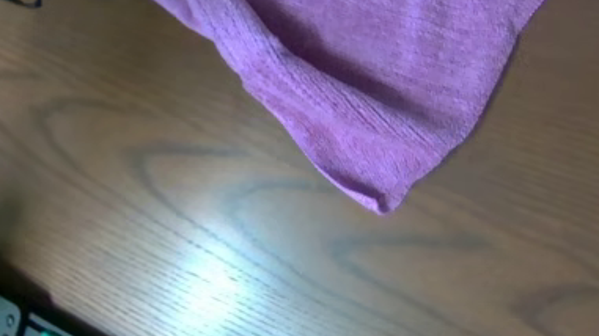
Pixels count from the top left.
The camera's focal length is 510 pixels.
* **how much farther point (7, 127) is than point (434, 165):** 109 mm
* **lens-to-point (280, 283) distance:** 407 mm
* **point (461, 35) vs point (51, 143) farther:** Point (51, 143)
